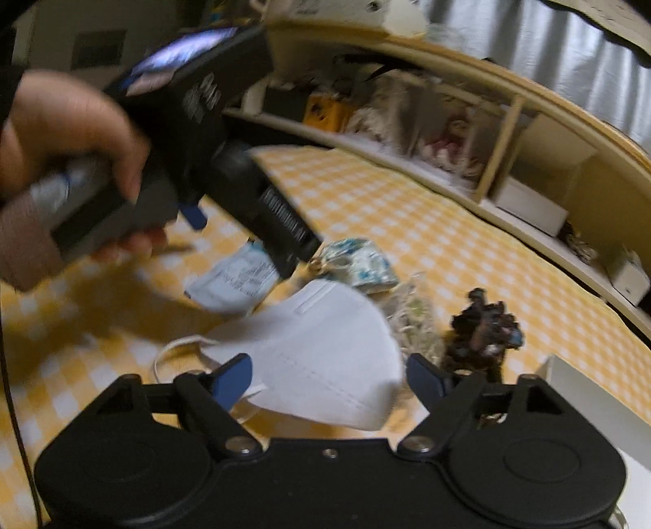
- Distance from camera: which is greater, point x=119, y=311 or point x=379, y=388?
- point x=119, y=311
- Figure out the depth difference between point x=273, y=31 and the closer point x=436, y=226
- 0.129 m
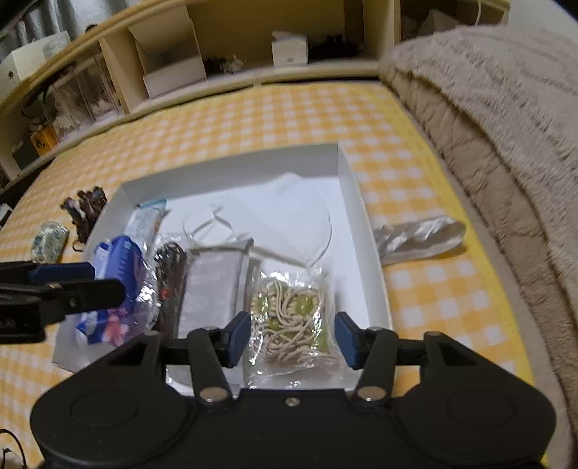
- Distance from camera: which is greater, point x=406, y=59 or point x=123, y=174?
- point x=123, y=174
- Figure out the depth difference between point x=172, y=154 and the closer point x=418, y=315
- 0.204 m
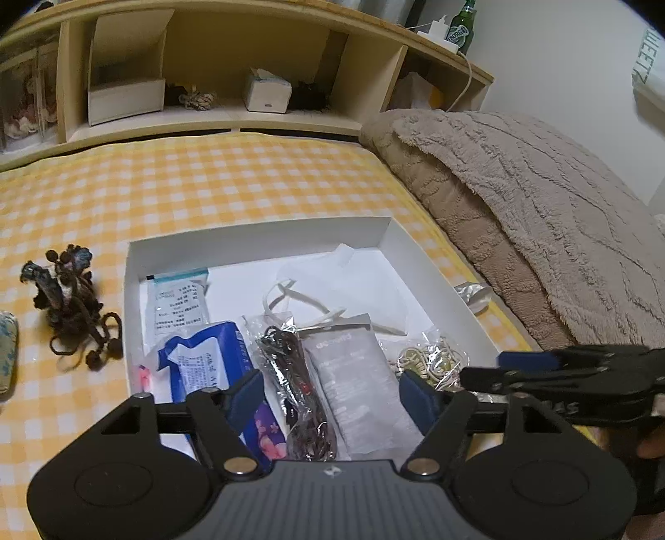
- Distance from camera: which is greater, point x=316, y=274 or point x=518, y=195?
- point x=518, y=195
